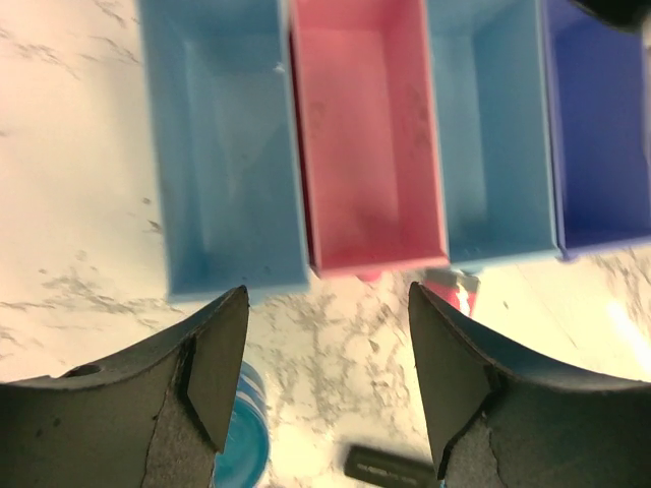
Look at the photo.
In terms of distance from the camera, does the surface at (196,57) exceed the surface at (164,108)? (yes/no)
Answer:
Yes.
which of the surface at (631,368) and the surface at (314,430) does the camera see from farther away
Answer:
The surface at (631,368).
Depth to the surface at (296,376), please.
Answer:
Approximately 0.291 m.
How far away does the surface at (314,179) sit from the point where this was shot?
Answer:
Approximately 0.284 m.
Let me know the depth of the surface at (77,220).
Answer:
Approximately 0.260 m.
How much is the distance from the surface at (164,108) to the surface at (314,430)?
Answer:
Approximately 0.241 m.
